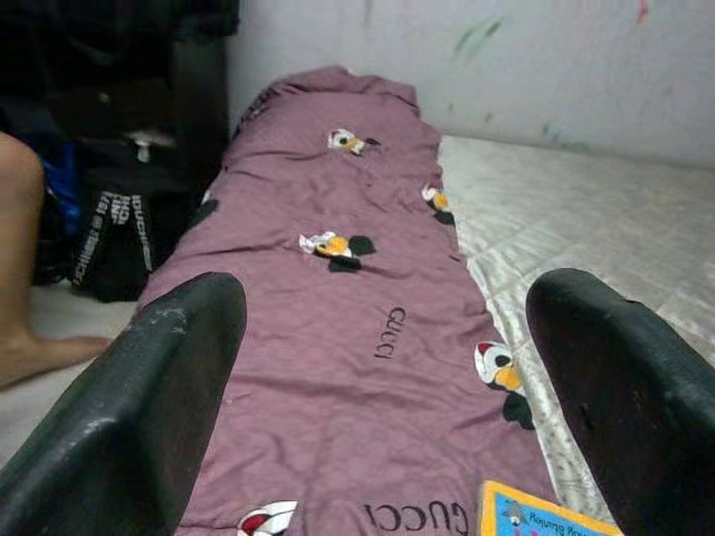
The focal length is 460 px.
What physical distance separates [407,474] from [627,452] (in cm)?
37.6

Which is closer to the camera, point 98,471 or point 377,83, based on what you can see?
point 98,471

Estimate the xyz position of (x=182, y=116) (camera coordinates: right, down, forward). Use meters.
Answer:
(-0.394, -0.335, 1.013)

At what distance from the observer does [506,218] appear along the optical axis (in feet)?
3.112

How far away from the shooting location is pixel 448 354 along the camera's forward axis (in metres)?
0.577

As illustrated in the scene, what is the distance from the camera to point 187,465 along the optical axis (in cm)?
7.3

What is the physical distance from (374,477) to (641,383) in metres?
0.381

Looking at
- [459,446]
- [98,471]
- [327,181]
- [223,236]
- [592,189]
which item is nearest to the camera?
[98,471]

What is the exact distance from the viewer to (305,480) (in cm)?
41.7

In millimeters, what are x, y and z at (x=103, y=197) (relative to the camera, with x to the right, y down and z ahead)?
(-570, -157, 1013)

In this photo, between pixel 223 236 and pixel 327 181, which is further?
pixel 327 181

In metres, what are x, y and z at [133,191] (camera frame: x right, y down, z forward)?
(-0.506, -0.170, 1.019)

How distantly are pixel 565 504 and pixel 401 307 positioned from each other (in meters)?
0.300

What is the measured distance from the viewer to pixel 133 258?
1.072 metres

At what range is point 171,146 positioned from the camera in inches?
41.30

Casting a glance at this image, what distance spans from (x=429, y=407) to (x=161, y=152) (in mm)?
874

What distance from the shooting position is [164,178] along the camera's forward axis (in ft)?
3.455

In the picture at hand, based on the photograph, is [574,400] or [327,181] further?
[327,181]

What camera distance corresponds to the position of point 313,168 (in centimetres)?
97.0

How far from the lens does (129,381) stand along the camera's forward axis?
60 mm

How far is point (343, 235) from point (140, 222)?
1.762 ft

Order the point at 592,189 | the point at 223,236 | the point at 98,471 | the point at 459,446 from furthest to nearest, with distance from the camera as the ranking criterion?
the point at 592,189 → the point at 223,236 → the point at 459,446 → the point at 98,471

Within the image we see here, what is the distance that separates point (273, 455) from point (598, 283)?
0.411 metres
